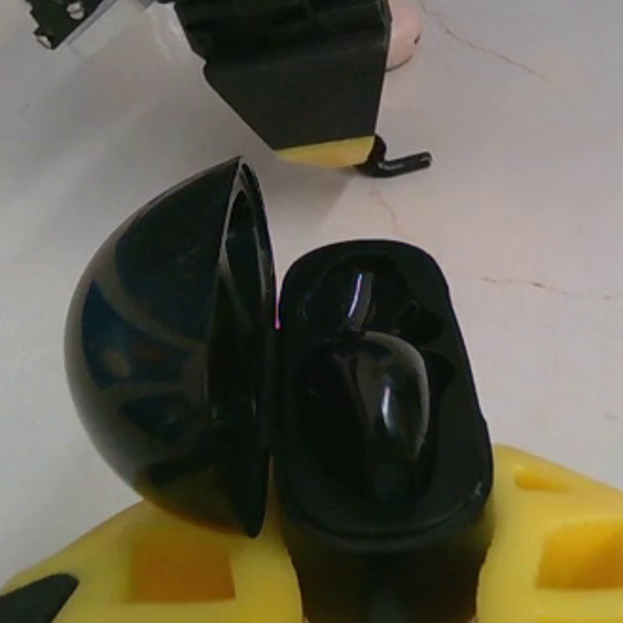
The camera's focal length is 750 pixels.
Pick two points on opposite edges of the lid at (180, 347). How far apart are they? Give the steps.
Actual size ~ 2.2 cm
Edges: (65, 347), (275, 347)
Apparent size = 275 - 65 = 210 px
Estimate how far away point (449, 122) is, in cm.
32.3
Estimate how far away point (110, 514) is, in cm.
20.9
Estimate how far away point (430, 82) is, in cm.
34.6
